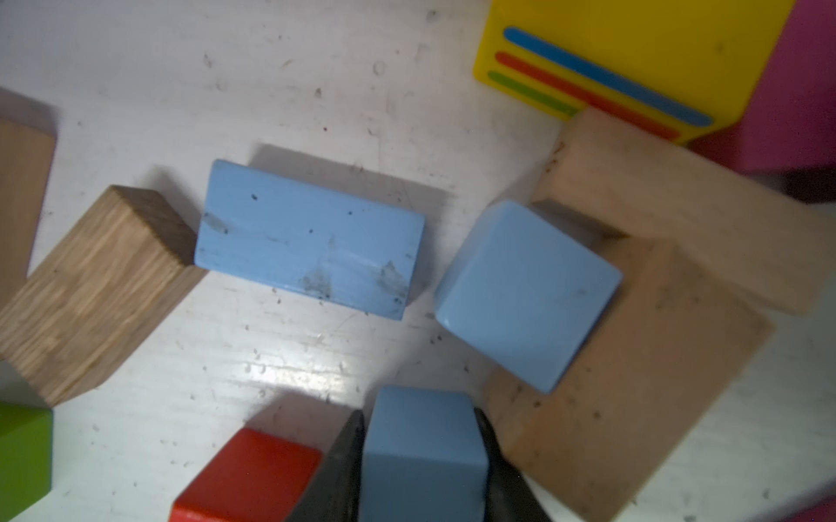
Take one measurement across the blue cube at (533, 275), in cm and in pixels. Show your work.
Real size ≈ 3.0 cm
Edge pixels: (483, 353), (562, 232)
Size in the image = √((562 - 483)² + (353 - 232)²) = 145 px
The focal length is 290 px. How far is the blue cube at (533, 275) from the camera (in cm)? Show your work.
Distance = focal length · real size / size in the image = 290 · 3.0 / 145 = 6.0 cm
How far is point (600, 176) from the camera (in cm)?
7.6
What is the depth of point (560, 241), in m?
0.063
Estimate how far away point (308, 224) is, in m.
0.080
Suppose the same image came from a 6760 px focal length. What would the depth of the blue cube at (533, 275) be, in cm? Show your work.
Distance = focal length · real size / size in the image = 6760 · 3.0 / 145 = 139.9 cm
